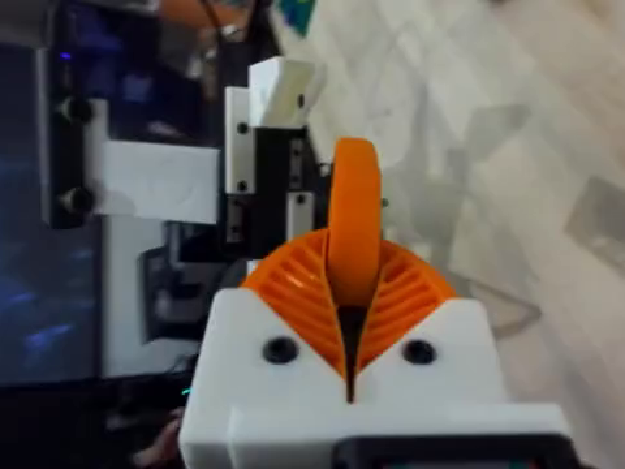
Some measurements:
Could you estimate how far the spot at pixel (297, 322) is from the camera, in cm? Roughly 16 centimeters from the viewpoint.
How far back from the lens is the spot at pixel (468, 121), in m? I'd estimate 0.40 meters.
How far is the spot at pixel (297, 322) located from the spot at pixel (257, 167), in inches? I'd say 8 inches.
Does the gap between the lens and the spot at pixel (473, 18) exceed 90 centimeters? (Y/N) N
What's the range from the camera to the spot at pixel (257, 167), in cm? 33 centimeters.
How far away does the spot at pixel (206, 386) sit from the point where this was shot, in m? Depth: 0.13 meters.
